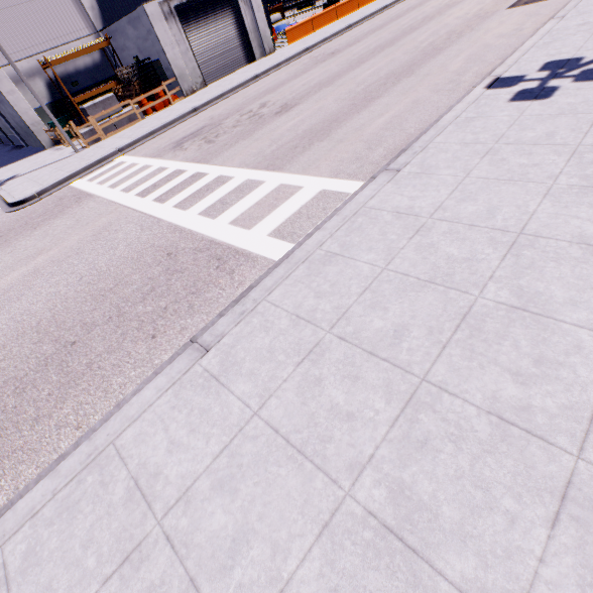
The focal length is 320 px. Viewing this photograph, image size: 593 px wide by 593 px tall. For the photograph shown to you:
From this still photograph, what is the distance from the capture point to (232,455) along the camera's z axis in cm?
326

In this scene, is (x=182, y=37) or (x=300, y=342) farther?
(x=182, y=37)

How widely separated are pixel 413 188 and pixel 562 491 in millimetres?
4867

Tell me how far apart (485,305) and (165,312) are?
16.3 feet

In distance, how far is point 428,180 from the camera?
5909 mm

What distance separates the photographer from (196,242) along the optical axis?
7352 millimetres

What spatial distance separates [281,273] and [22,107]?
92.6ft

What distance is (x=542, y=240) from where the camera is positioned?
13.5 ft

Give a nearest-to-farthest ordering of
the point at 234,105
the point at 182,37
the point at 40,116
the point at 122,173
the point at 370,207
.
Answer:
the point at 370,207
the point at 122,173
the point at 234,105
the point at 182,37
the point at 40,116

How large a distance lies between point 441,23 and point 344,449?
21476mm

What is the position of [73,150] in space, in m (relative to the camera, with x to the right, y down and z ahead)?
(-13.86, -9.02, 20.07)

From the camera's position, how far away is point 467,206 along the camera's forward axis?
5041 millimetres

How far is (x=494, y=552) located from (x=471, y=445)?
0.73 metres

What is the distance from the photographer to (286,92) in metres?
15.6

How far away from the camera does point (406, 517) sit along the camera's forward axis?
2502 mm

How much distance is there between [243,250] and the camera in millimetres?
6520

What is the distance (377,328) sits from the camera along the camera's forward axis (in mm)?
3876

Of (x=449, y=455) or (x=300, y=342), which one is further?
(x=300, y=342)

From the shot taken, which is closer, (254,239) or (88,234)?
(254,239)

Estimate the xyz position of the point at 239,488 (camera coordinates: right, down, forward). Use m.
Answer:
(-0.54, 1.81, 3.01)

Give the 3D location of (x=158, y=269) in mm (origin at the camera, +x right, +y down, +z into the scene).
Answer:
(-2974, -572, 6958)

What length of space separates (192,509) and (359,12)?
3719cm

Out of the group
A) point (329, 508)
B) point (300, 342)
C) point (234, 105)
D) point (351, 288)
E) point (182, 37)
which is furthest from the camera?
point (182, 37)
